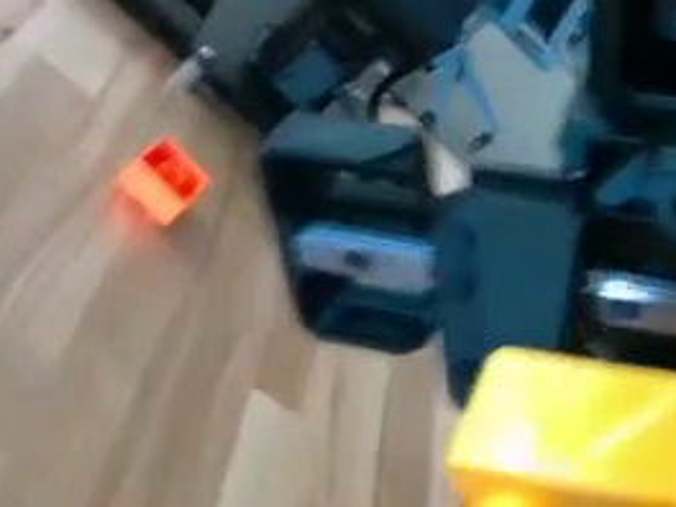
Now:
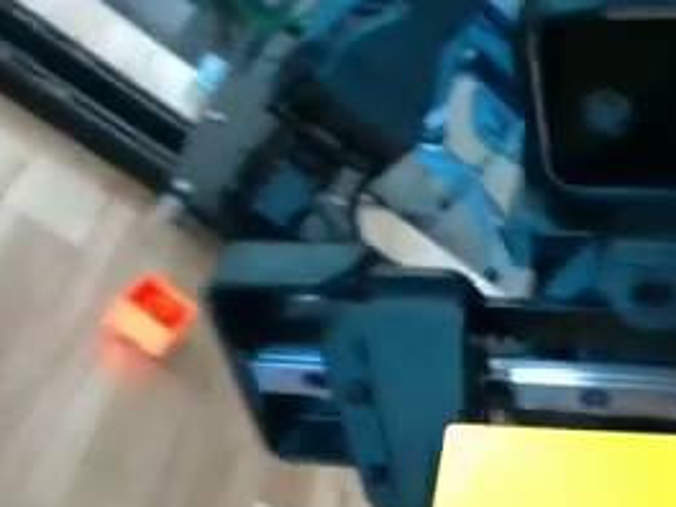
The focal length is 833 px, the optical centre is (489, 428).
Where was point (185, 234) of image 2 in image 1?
[201, 102]
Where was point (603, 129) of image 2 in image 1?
moved
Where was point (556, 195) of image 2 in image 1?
moved
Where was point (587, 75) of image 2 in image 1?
moved
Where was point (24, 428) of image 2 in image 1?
[24, 279]
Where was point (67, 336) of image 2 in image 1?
[74, 191]
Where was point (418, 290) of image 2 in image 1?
moved
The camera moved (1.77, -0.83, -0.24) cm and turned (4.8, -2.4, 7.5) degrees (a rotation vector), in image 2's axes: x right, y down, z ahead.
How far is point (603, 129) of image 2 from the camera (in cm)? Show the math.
Same point in image 1: it moved, so can't triangulate
Estimated depth ≈ 15.8 cm
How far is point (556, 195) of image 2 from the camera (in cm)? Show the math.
Same point in image 1: it moved, so can't triangulate
Estimated depth ≈ 17.2 cm
